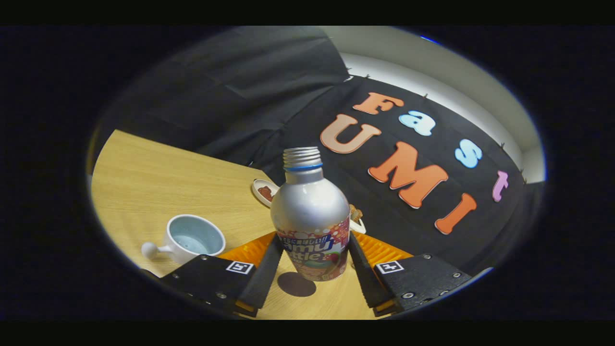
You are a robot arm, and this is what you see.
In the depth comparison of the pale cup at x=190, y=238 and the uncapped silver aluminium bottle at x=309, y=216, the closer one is the uncapped silver aluminium bottle.
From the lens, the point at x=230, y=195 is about 44.7 cm away.
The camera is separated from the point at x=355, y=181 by 81.1 cm.
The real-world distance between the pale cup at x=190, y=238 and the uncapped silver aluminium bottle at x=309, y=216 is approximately 22.4 cm.
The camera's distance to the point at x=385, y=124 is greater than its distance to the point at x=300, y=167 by 69.7 cm.
